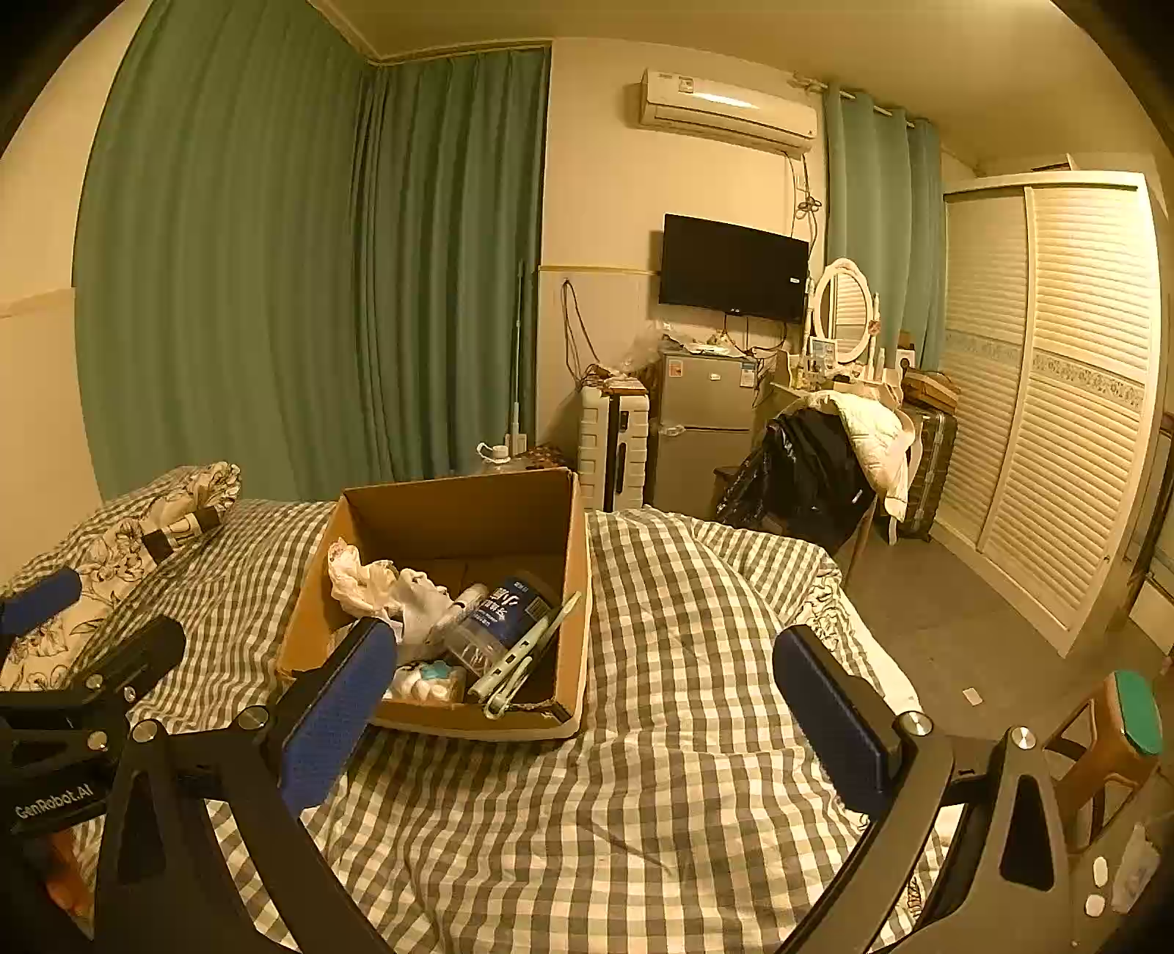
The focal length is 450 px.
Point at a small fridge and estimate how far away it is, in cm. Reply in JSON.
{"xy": [703, 395], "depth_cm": 173.2}
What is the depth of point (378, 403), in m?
2.086
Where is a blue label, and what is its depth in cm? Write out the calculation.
Position in the image: (515, 604)
Opposite edges: (489, 631), (533, 588)
Size in the image = √((533 − 489)² + (631 − 588)²) = 62 px
Actual size ≈ 4.6 cm
Distance = focal length × actual size / size in the image = 450 × 4.6 / 62 = 33.4 cm
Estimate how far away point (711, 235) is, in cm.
174.7
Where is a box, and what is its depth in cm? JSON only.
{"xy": [486, 528], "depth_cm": 39.6}
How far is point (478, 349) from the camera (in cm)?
207.6
